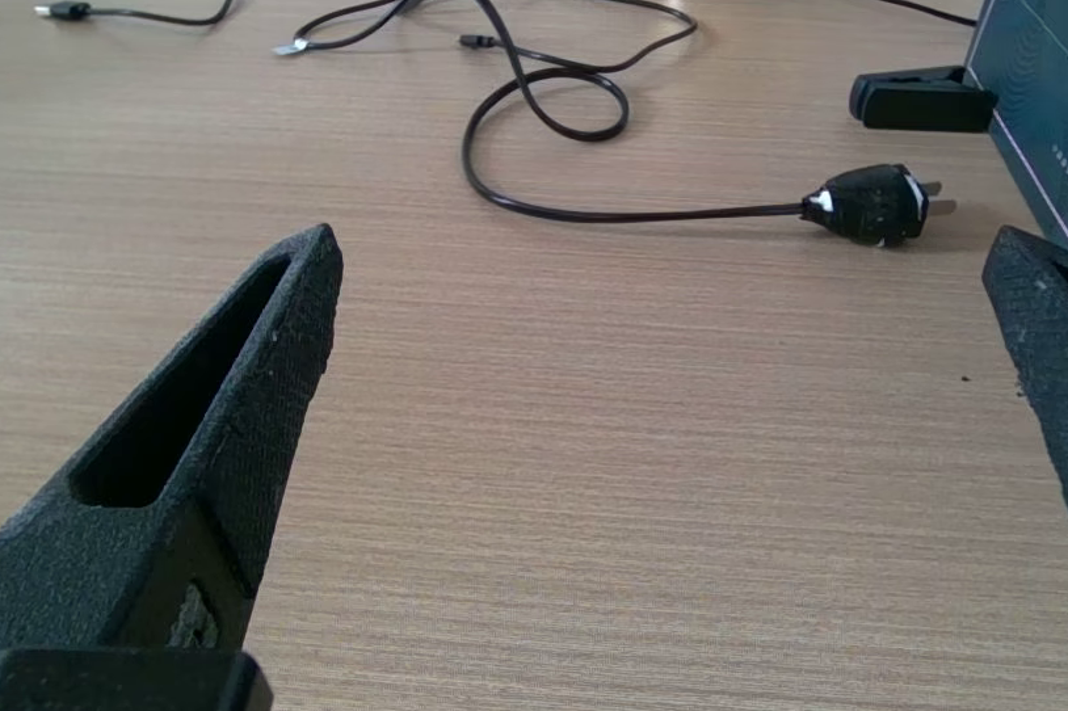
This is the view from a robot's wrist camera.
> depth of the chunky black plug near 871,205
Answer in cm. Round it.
30
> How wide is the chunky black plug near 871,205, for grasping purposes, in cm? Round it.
3
